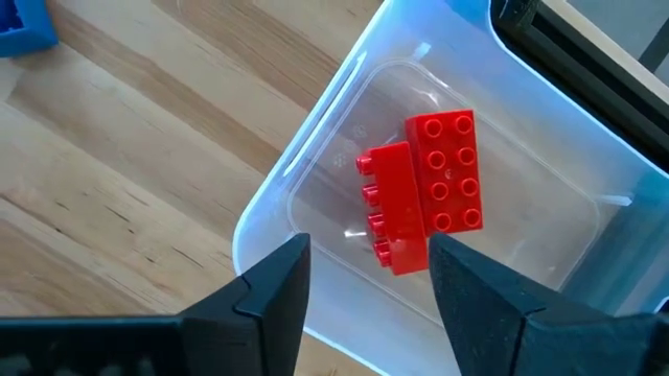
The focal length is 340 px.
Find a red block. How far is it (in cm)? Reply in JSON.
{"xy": [440, 132], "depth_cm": 17.1}
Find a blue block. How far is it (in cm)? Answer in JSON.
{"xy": [28, 36], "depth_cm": 16.2}
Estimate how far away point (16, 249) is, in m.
0.191
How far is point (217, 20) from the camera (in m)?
0.185
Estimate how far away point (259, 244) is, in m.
0.198
